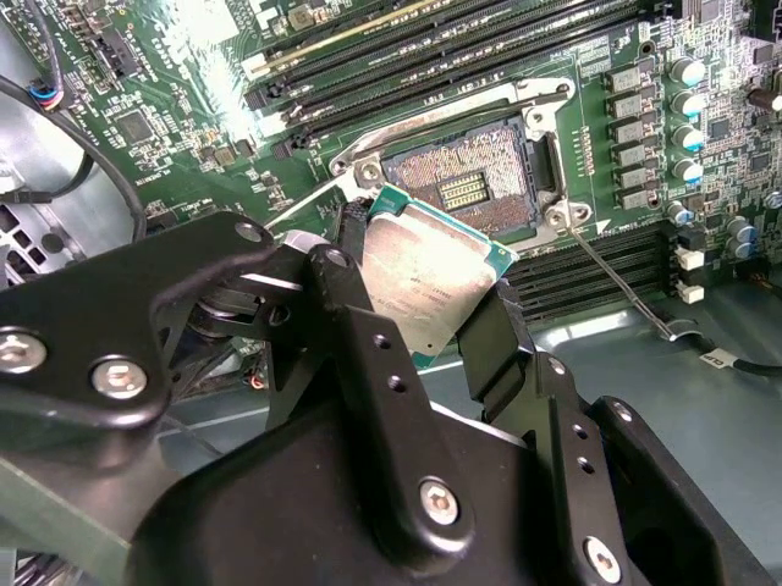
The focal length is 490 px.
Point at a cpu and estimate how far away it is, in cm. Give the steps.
Location: (425, 271)
Edges: (367, 226), (470, 312)
Size in pixels = sqrt((470 - 367)**2 + (312 - 226)**2) = 134 px
Actual size ~ 4.3 cm
Distance from the camera = focal length * actual size / size in pixels = 490 * 4.3 / 134 = 15.7 cm
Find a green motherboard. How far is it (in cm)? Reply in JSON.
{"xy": [160, 98], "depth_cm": 19.2}
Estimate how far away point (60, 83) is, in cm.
17.4
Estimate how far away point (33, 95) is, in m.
0.173
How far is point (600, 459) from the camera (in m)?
0.092
